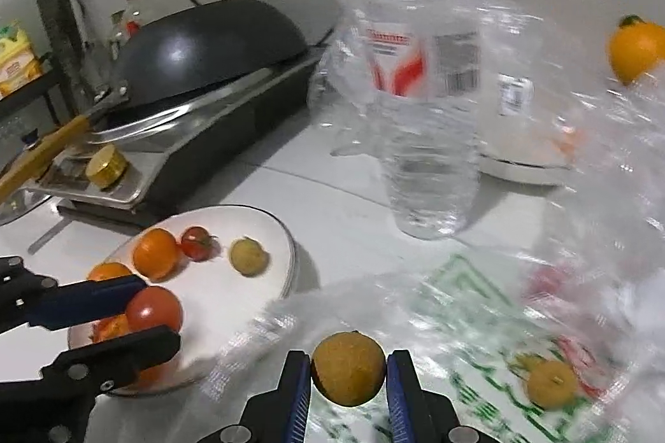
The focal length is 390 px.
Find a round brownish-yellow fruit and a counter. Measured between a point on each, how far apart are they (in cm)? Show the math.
Round brownish-yellow fruit: at (347, 366), depth ≈ 11.6 cm
Counter: at (327, 205), depth ≈ 33.9 cm
Offset across the image ≈ 8.1 cm
Depth offset = 33.9 - 11.6 = 22.3 cm
Total distance = √(offset across the image² + depth offset²) = √(8.1² + 22.3²) = 23.7 cm
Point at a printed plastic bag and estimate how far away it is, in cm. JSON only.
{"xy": [486, 351], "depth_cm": 20.2}
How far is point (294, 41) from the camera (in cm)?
46.8
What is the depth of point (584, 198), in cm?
17.5
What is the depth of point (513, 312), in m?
0.19
